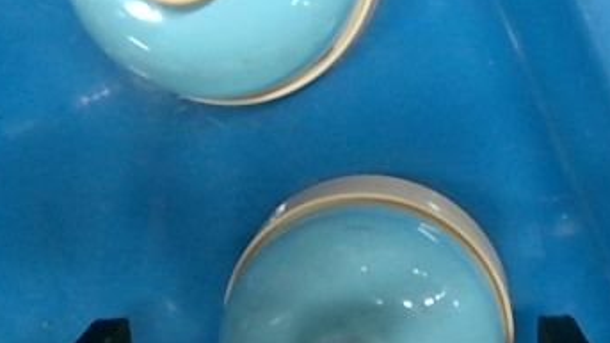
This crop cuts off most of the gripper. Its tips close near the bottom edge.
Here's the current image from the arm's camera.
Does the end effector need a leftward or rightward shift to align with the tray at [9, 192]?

Left.

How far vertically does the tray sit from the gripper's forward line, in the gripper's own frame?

0.031 meters up.

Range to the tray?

0.167 meters.

